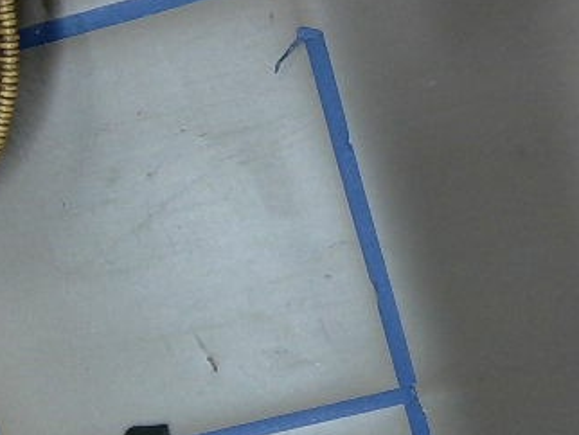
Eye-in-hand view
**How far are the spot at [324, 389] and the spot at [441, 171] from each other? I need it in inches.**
about 5.4in

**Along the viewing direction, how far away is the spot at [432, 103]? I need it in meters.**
about 0.404m

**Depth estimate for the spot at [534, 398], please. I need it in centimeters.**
about 44.9cm

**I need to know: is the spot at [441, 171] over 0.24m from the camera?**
yes

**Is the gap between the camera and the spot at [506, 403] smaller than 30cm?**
no

